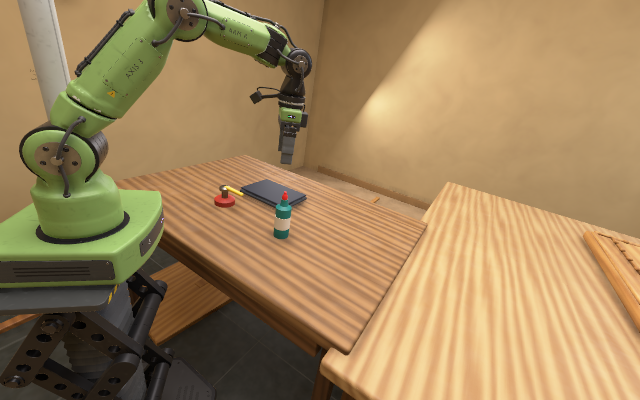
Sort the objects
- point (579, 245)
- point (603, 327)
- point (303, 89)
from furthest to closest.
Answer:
point (579, 245)
point (603, 327)
point (303, 89)

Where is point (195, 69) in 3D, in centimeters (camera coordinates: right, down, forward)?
(-109.6, -114.9, 242.0)

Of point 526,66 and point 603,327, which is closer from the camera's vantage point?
point 603,327

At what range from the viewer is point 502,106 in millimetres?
2861

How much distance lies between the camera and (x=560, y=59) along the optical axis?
2.535m

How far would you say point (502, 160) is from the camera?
299.5 cm

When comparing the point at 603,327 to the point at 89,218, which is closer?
the point at 89,218

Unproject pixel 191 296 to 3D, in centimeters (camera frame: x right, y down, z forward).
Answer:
(-79.8, 59.9, 170.8)

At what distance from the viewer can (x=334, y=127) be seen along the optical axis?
3963 mm

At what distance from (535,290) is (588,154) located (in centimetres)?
246.5

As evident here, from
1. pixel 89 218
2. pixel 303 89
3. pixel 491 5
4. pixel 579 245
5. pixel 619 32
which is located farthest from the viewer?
pixel 491 5

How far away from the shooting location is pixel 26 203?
1.785 m

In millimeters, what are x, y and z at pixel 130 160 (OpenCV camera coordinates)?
(-1535, -320, 2227)

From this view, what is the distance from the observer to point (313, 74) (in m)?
3.863

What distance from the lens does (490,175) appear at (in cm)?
309.5

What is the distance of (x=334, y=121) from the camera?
3.936m

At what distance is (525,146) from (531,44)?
0.961m

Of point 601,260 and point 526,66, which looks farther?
point 526,66

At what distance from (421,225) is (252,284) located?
34.97 inches

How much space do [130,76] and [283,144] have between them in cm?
32.2

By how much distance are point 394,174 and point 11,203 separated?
3548mm

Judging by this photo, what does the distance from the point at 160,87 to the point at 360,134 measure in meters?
2.416

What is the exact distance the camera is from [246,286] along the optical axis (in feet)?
2.719
